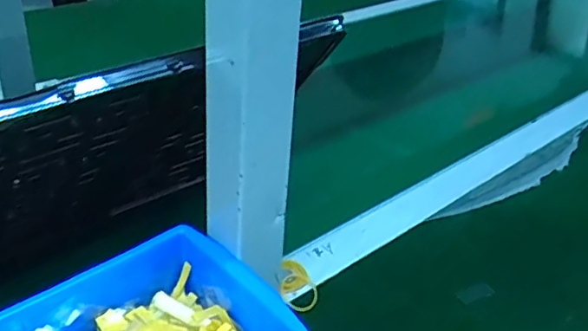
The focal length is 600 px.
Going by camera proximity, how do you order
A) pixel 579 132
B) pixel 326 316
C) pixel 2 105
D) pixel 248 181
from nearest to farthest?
pixel 2 105, pixel 248 181, pixel 326 316, pixel 579 132

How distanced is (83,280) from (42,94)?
158 millimetres

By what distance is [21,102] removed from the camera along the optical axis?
11.68 inches

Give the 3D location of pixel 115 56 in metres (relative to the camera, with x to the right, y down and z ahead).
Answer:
(-0.276, -0.169, 0.928)

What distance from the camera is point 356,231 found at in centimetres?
55.4

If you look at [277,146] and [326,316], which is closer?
[277,146]

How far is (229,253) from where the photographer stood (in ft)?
1.334

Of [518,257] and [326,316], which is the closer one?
[326,316]

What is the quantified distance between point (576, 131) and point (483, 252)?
286mm

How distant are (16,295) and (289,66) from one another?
0.332 meters

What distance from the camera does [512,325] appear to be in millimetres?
474

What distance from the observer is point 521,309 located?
49.6 cm

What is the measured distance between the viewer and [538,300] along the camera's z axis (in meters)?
0.510

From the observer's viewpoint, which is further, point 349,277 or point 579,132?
point 579,132

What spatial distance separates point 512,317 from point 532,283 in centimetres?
5.3

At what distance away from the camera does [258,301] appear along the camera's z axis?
1.233ft

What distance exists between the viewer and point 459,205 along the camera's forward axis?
60.8cm

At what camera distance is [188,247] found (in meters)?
0.422

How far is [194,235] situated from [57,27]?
62.3 centimetres

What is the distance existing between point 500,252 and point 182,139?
1.017 ft

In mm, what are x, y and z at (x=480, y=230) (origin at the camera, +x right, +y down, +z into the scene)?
(183, 64, 585)

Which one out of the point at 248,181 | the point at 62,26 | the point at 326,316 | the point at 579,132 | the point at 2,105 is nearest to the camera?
the point at 2,105

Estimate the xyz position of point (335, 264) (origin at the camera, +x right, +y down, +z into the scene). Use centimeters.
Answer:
(3.4, 8.3, 50.2)
